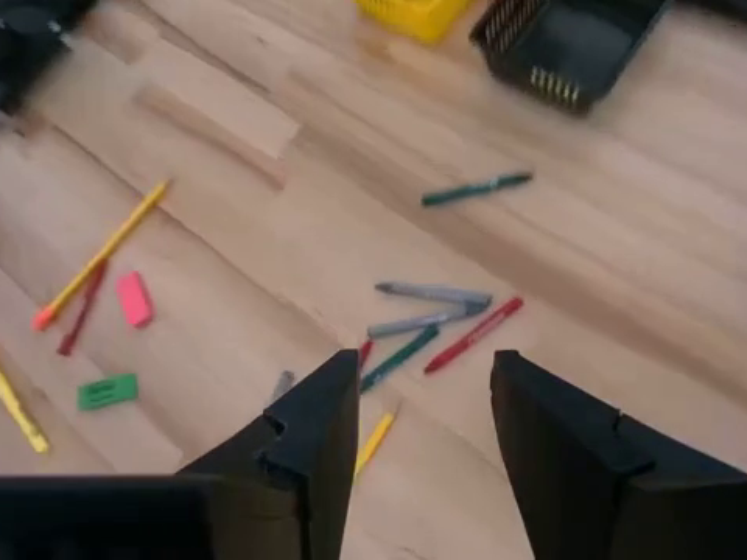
In the end effector's own frame, reaching the black bin at pixel (x=565, y=45) takes a move of six inches right, four inches up and fourteen inches forward.
The approach depth from the fingertips to the crayons at pixel (x=425, y=318) is about ten inches.
